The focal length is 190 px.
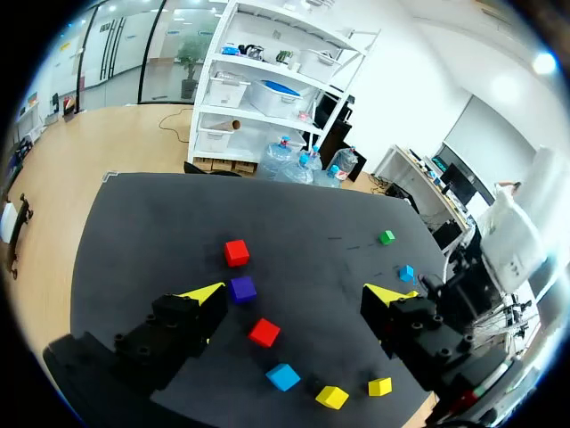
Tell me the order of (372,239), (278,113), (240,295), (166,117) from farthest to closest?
(166,117) → (278,113) → (372,239) → (240,295)

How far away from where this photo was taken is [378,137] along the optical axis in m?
2.378

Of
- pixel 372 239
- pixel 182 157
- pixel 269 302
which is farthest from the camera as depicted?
pixel 182 157

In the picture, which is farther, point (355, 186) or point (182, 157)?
point (355, 186)

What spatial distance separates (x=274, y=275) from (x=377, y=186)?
2.815 metres

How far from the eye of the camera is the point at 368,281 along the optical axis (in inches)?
14.93

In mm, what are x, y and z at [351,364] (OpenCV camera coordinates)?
(98, 249, 236)

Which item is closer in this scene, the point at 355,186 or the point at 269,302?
the point at 269,302

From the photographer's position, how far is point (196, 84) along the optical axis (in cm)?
214.8

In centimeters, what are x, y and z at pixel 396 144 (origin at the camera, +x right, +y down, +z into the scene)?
(163.7, -115.5, 248.9)

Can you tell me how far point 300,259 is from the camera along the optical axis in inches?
13.74

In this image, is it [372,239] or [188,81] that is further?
[188,81]

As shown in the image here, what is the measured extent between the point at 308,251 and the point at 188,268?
0.747 ft

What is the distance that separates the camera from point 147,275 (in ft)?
0.675

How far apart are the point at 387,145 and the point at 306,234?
2.791 meters

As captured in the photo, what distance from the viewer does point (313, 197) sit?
1.640ft

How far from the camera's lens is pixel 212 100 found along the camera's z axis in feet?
3.503

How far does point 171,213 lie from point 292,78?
69.24 inches

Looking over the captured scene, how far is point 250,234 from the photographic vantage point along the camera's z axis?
1.122 feet

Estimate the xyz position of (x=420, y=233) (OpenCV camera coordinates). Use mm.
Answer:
(554, 67, 679)

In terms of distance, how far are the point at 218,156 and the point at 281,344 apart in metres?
1.526

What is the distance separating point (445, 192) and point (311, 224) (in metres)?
2.500

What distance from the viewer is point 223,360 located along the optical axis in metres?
0.182
